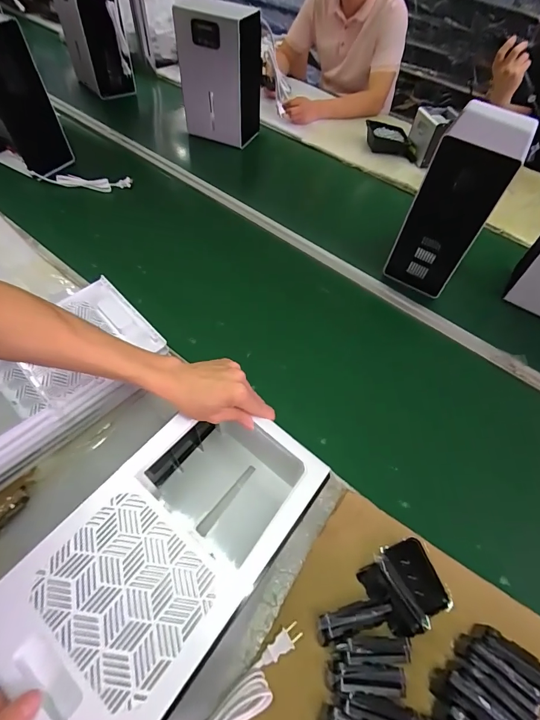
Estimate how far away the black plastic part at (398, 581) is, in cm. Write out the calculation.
Opposite edges: (381, 548), (430, 627)
True size ≈ 12.1 cm
Size in the image = √((430 - 381)² + (627 - 548)²) = 93 px
Focal length ≈ 370 px
Distance from the camera = focal length · true size / size in the image = 370 · 12.1 / 93 = 48.1 cm
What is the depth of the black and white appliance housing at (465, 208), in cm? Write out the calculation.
Opposite edges: (503, 109), (416, 290)
True size ≈ 43.7 cm
Size in the image = √((503 - 416)² + (290 - 109)²) = 201 px
Distance from the camera = focal length · true size / size in the image = 370 · 43.7 / 201 = 80.4 cm
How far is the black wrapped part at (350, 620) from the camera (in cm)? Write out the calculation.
Opposite edges: (317, 633), (390, 605)
True size ≈ 9.7 cm
Size in the image = √((390 - 317)² + (633 - 605)²) = 78 px
Distance from the camera = focal length · true size / size in the image = 370 · 9.7 / 78 = 46.0 cm
